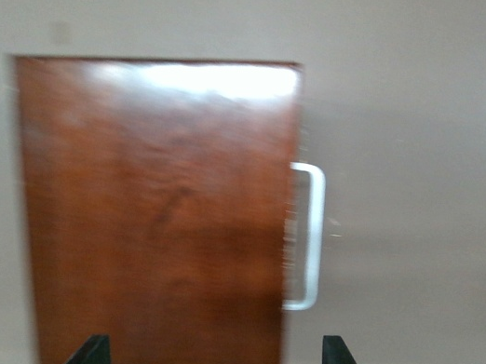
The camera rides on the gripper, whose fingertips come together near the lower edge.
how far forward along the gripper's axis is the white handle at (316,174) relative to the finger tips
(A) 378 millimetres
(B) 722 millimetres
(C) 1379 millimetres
A
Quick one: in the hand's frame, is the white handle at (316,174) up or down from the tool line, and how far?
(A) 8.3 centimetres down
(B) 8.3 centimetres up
B
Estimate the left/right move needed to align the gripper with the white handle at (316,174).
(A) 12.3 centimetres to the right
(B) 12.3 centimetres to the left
A
